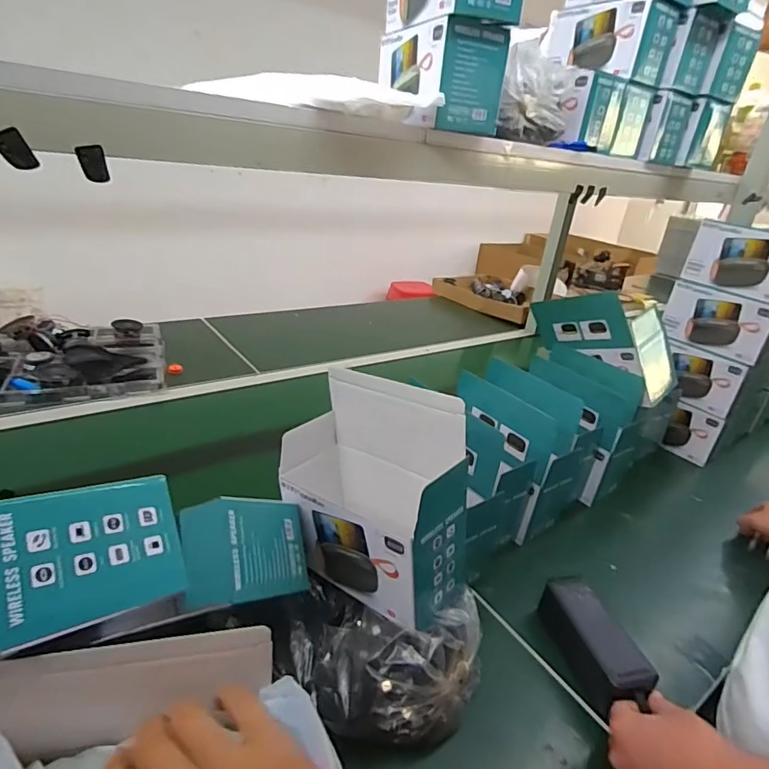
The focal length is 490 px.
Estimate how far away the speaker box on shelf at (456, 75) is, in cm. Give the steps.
Edge pixels: (378, 78), (504, 78)
Real size: about 15.4 cm
Size in the image = 504 - 378 = 126 px
Distance from the camera = focal length * real size / size in the image = 490 * 15.4 / 126 = 59.9 cm
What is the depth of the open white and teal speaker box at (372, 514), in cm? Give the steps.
Edge pixels: (384, 378), (384, 617)
Real size: about 23.1 cm
Size in the image = 617 - 378 = 239 px
Distance from the camera = focal length * real size / size in the image = 490 * 23.1 / 239 = 47.4 cm
